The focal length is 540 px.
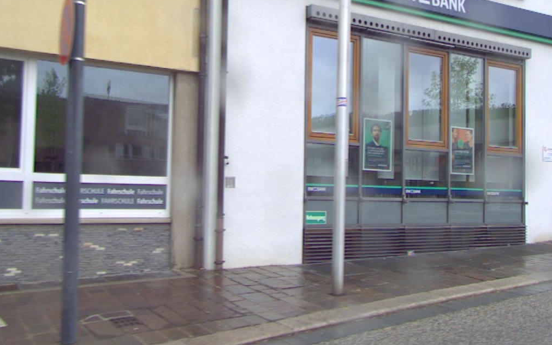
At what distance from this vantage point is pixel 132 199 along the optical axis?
766cm

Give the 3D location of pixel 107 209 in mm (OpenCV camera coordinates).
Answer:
(-2382, 499, 7436)

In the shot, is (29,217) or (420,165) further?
(420,165)

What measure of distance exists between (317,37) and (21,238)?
18.0ft

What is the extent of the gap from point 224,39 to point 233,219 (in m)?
2.58

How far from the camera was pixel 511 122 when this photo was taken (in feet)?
36.8

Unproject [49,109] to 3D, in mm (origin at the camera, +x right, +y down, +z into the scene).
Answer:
(-5586, -1481, 12913)

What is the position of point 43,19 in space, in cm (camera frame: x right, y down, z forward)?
(-304, -192, 682)

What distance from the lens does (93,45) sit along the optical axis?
7.15 metres

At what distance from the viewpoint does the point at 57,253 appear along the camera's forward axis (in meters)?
7.03

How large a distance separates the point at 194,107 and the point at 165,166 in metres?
0.95

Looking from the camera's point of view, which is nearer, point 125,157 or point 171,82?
point 171,82

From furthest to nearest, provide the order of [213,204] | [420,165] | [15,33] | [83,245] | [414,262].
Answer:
[420,165] → [414,262] → [213,204] → [83,245] → [15,33]

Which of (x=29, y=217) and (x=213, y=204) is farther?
(x=213, y=204)

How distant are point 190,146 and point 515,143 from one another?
22.6 ft

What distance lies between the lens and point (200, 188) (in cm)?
793

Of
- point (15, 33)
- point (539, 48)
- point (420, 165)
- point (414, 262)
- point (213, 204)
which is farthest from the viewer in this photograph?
point (539, 48)

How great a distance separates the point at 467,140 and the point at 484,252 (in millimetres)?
2312

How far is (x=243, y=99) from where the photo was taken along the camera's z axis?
8.10 m

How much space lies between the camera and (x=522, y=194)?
11.2m

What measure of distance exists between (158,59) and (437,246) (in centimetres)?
584

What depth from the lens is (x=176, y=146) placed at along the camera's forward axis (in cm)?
785

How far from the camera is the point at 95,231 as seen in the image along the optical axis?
7.30 metres
